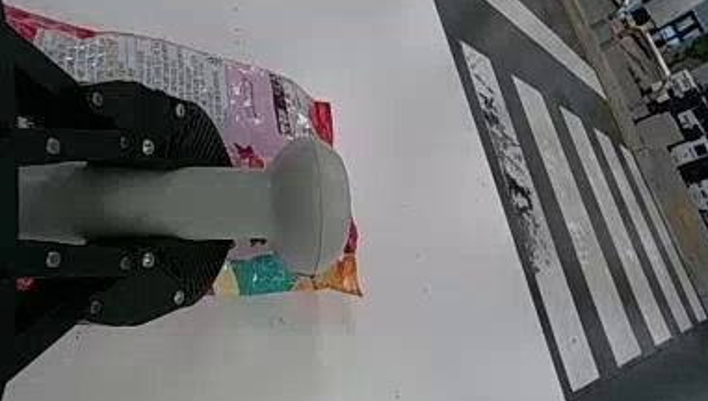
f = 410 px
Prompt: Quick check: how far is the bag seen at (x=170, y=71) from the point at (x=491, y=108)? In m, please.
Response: 2.72m.

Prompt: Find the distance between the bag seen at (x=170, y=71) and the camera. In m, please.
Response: 0.25m.

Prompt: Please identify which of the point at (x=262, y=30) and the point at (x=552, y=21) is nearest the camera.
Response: The point at (x=262, y=30).

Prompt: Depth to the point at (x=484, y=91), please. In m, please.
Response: 2.74m.

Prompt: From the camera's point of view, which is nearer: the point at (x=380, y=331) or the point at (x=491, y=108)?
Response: The point at (x=380, y=331).

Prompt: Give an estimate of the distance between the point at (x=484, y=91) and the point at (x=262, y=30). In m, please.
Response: 2.61m.

